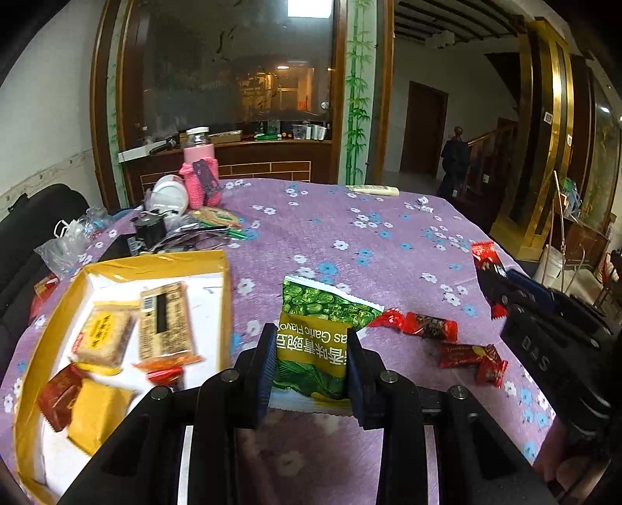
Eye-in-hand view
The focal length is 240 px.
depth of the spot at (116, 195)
47.6 in

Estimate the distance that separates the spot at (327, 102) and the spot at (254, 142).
18.7 in

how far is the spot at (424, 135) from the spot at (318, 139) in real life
158.7 in

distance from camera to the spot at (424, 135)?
148.1 in

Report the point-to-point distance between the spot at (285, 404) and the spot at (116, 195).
71.4 in

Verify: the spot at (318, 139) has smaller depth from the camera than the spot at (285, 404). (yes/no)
no

